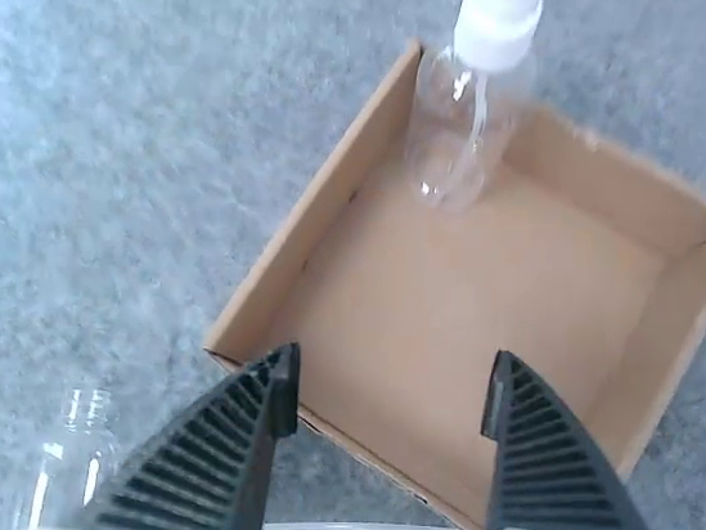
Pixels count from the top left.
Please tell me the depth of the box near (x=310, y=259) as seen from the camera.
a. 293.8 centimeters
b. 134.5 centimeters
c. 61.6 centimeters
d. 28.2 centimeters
d
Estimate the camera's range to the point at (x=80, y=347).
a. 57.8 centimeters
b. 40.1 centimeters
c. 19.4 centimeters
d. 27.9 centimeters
d
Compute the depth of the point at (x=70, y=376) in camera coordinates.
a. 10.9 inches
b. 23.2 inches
a
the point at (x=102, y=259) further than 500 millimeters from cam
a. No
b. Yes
a
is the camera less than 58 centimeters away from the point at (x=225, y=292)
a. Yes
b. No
a
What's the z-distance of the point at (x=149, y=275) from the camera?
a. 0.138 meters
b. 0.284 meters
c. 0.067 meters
b
